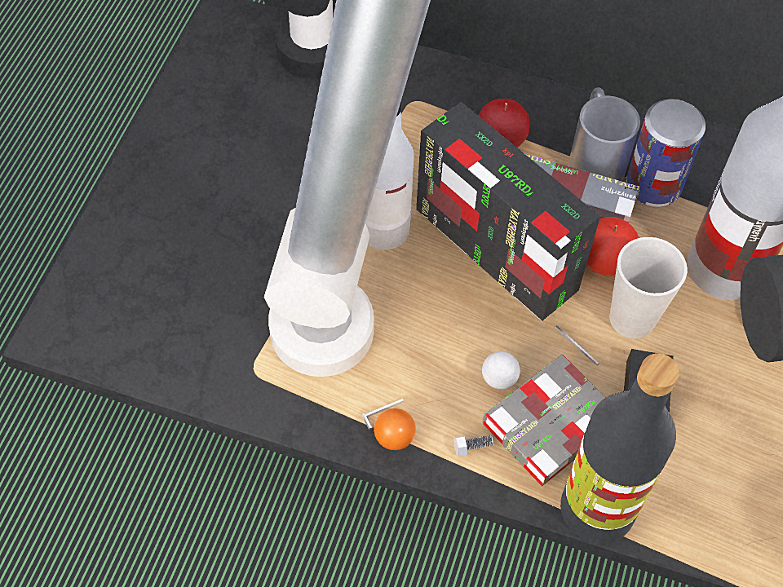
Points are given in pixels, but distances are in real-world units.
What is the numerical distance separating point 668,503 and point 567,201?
0.322m

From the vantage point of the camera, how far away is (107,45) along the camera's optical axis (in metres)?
2.406

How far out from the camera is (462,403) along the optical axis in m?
1.281

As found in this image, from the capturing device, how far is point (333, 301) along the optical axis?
116.5 cm

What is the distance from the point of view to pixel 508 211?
48.92 inches

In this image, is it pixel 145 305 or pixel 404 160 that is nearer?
pixel 404 160

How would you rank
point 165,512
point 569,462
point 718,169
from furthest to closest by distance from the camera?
point 165,512, point 718,169, point 569,462

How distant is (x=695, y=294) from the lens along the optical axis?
1.355 meters

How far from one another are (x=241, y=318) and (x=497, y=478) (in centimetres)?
32.8

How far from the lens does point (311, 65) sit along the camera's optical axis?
148.3cm

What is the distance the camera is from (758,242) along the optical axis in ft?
4.107

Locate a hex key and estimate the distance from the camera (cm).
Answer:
[378, 411], 127.1 cm

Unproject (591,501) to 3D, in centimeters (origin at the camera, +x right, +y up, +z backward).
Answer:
(18.6, -19.4, -113.0)

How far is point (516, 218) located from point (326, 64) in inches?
14.64

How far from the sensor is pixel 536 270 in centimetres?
127.3

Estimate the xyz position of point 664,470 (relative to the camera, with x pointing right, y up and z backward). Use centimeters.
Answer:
(28.0, -18.1, -124.7)

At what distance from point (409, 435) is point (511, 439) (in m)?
0.105

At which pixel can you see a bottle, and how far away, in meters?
(621, 455), 1.039 meters

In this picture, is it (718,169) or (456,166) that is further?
(718,169)
